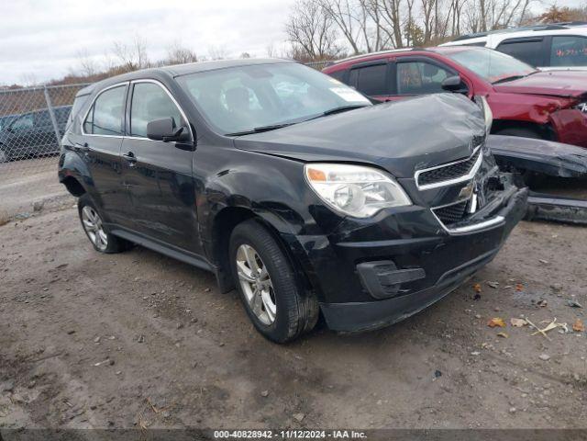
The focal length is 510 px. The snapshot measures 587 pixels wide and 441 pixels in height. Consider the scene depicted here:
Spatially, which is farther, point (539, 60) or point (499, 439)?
point (539, 60)

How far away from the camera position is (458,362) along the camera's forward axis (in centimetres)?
290

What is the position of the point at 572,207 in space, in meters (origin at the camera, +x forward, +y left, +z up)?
(4.71, -2.59, 0.12)

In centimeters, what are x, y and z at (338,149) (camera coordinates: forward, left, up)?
(283, -25, 40)

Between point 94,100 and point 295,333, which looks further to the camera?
point 94,100

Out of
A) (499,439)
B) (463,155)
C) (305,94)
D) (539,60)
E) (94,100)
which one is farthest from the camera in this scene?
(539,60)

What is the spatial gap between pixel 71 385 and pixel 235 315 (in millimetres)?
1197

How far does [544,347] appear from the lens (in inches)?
115

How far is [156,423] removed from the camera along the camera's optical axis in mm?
2770

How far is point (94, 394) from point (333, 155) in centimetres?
205

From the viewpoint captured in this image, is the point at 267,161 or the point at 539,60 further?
the point at 539,60

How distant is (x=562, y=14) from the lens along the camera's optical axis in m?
25.1

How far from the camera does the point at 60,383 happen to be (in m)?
3.29

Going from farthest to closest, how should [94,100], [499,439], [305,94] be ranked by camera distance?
1. [94,100]
2. [305,94]
3. [499,439]

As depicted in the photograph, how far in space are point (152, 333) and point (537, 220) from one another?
3729 mm

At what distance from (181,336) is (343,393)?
1404 mm

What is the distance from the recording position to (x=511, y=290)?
11.9 feet

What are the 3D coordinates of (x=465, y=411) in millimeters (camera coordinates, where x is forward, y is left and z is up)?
(2508, -848, -938)

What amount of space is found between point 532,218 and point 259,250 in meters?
3.19

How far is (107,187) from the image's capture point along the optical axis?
189 inches

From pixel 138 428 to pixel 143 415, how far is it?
0.34 feet

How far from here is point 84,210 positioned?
588 centimetres

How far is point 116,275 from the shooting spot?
201 inches
